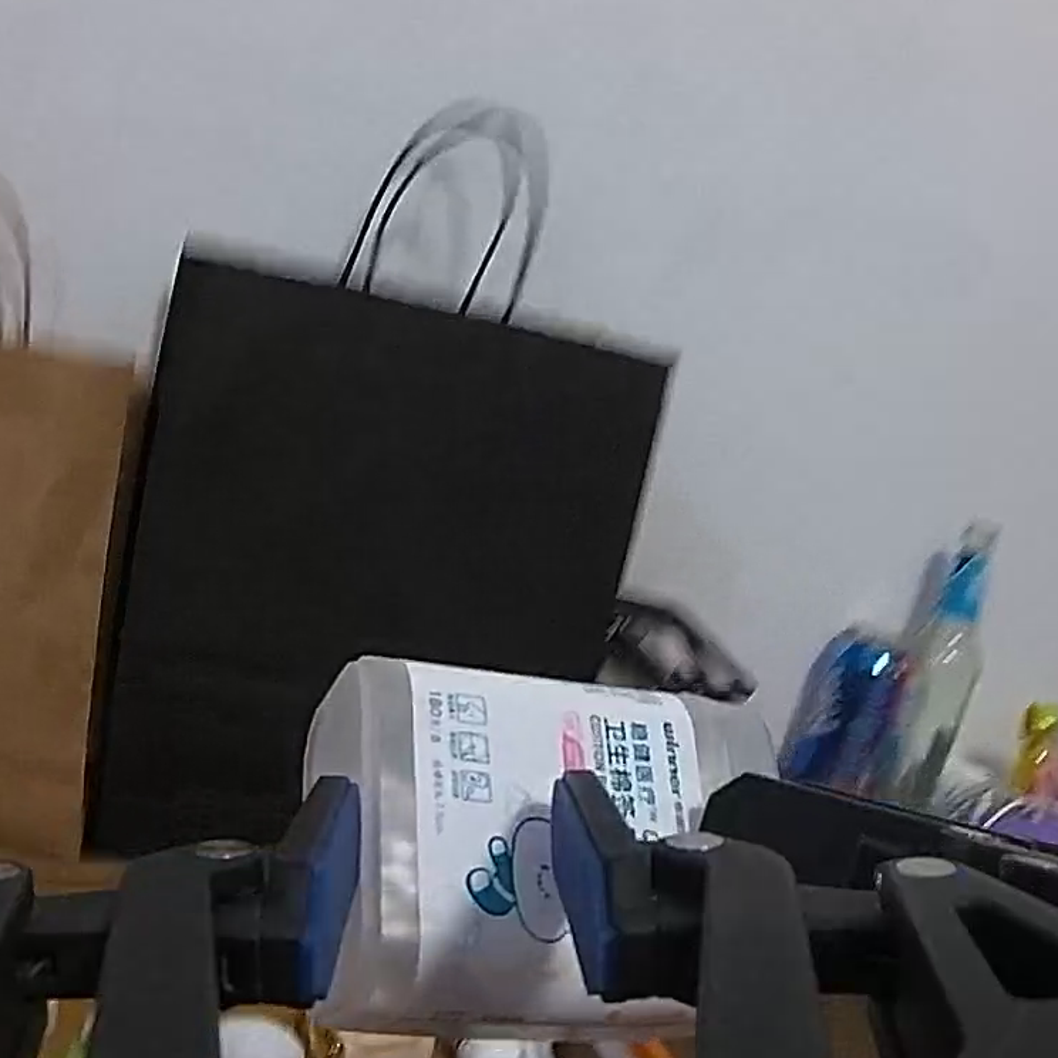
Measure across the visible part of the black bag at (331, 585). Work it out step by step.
Physical size ≈ 25.5 cm
Edge pixels: (126, 546), (604, 637)
Size in pixels = √((604 - 126)² + (637 - 546)²) = 487 px
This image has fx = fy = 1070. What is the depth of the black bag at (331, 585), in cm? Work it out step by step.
Depth = focal length × physical size / size in pixels = 1070 × 25.5 / 487 = 56.0 cm
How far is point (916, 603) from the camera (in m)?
0.792
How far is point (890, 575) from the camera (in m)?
0.776
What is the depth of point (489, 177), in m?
0.604
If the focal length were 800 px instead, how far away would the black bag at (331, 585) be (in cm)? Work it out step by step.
Depth = focal length × physical size / size in pixels = 800 × 25.5 / 487 = 41.9 cm
